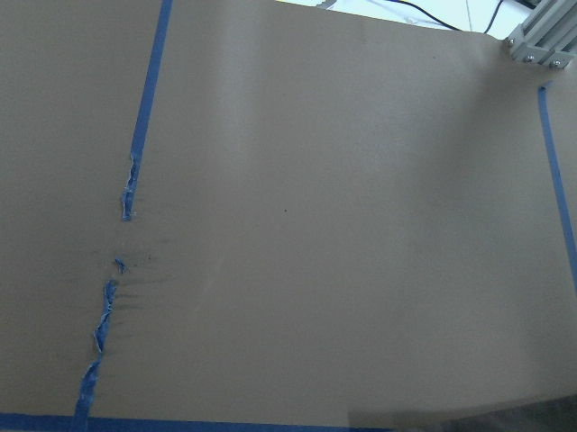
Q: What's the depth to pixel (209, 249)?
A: 32.9 centimetres
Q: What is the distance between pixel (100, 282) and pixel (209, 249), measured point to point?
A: 8.2 centimetres
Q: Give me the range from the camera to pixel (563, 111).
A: 44.8 centimetres
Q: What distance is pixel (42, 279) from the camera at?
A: 30.1 centimetres
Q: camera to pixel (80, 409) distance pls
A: 27.6 centimetres
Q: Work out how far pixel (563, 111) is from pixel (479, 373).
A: 30.2 centimetres
